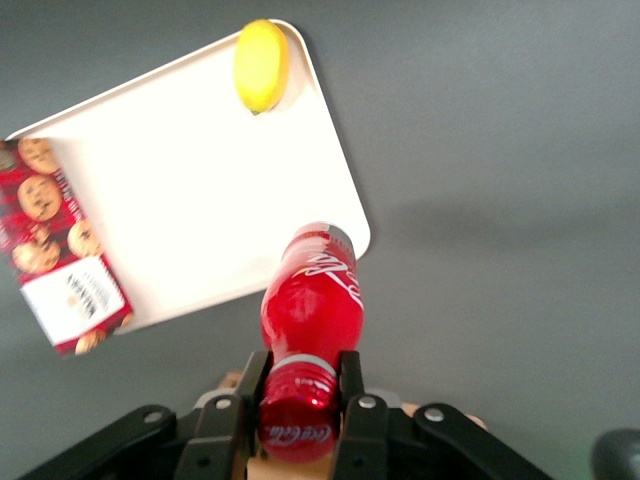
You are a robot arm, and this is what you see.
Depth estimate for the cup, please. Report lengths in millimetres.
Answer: No cup in view, so I can't say.
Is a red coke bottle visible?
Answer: Yes.
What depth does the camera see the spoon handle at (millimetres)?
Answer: I can't see the spoon handle here.
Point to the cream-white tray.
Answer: column 170, row 191
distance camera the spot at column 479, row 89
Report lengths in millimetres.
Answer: 356 millimeters.
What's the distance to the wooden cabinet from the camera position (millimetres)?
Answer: I can't find the wooden cabinet in this picture.
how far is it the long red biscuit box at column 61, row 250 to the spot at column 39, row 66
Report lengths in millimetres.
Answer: 195 millimeters.
